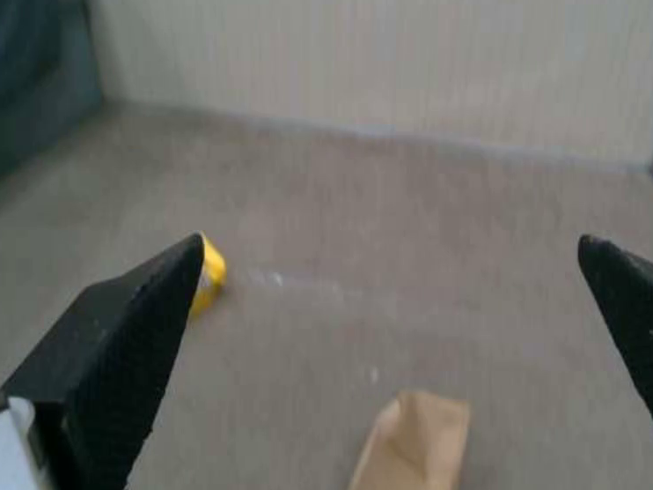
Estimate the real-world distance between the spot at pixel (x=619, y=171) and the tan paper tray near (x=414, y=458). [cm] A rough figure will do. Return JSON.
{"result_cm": 74}
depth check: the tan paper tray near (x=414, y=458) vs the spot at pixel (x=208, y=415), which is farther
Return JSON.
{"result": "spot at pixel (x=208, y=415)"}
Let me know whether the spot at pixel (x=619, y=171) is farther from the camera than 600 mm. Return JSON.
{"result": true}
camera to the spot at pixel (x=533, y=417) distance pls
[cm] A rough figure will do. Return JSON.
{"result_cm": 45}
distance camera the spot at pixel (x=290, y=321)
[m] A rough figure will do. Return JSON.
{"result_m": 0.56}
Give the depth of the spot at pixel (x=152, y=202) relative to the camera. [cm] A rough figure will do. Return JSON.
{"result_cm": 75}
